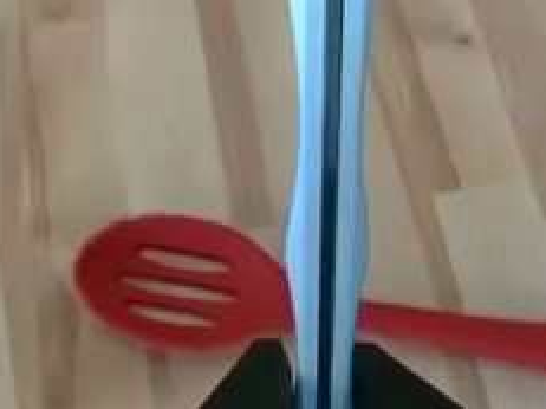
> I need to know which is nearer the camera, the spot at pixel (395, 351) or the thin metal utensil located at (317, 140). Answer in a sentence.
In the comparison between the spot at pixel (395, 351) and the thin metal utensil located at (317, 140), the closer to the camera is the thin metal utensil located at (317, 140).
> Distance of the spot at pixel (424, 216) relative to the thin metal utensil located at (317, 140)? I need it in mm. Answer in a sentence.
The spot at pixel (424, 216) lies at a distance from the thin metal utensil located at (317, 140) of about 252 millimeters.
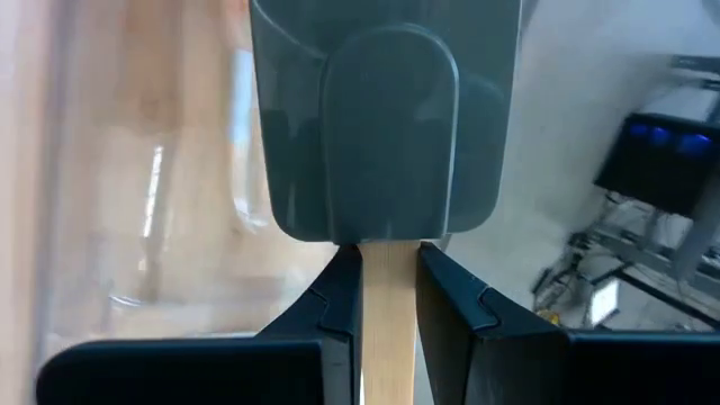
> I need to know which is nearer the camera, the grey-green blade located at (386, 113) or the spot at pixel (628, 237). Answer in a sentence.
In the comparison between the grey-green blade located at (386, 113) and the spot at pixel (628, 237), the closer to the camera is the grey-green blade located at (386, 113).
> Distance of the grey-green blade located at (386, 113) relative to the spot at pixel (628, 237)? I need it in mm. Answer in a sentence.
The grey-green blade located at (386, 113) lies at a distance from the spot at pixel (628, 237) of about 3066 millimeters.
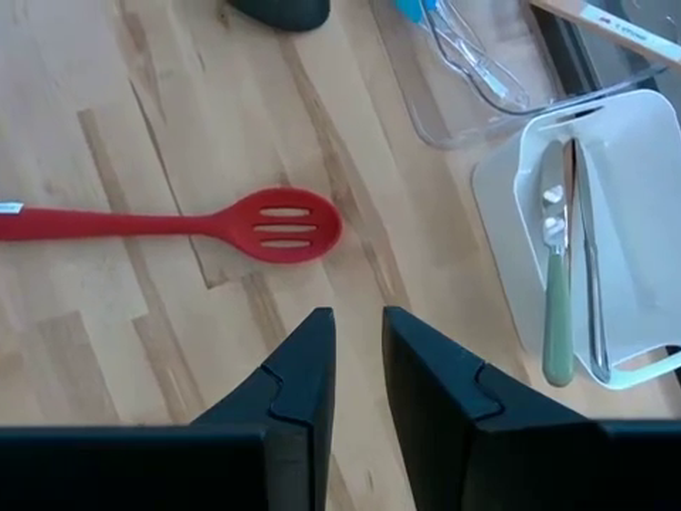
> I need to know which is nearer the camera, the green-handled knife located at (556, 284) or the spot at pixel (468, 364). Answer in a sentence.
In the comparison between the green-handled knife located at (556, 284) and the spot at pixel (468, 364), the closer to the camera is the spot at pixel (468, 364).
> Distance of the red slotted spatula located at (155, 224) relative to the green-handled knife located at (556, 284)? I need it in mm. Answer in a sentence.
The red slotted spatula located at (155, 224) lies at a distance from the green-handled knife located at (556, 284) of about 290 millimeters.
